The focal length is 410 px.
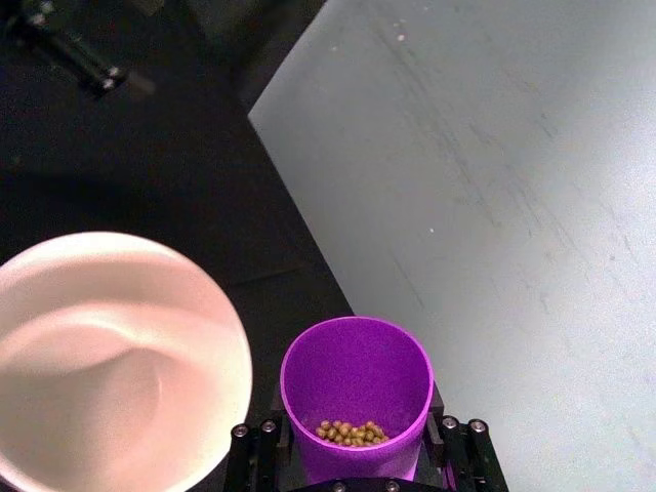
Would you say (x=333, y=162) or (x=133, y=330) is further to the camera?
(x=333, y=162)

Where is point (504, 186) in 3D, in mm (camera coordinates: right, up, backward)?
(284, 97, -644)

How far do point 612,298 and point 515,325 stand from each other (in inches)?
5.56

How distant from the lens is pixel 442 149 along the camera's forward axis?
692 millimetres

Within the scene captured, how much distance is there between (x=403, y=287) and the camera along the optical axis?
29.73 inches

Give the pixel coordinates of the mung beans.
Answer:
(352, 435)

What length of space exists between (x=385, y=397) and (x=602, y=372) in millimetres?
589

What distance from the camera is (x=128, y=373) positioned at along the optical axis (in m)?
0.25

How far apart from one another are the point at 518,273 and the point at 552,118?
0.792ft

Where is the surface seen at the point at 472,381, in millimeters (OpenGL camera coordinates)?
(253, -236, -701)

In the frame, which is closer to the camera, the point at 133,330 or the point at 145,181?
the point at 133,330

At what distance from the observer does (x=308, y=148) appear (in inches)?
33.21

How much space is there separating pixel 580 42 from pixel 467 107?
0.17 metres

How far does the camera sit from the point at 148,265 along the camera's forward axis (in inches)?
9.40

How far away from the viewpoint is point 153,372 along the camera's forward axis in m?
0.26

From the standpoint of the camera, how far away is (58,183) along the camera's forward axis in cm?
30.0

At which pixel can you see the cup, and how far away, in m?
[355,384], 0.169 m

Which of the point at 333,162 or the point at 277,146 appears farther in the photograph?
the point at 277,146

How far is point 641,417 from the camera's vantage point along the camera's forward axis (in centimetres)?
57.4
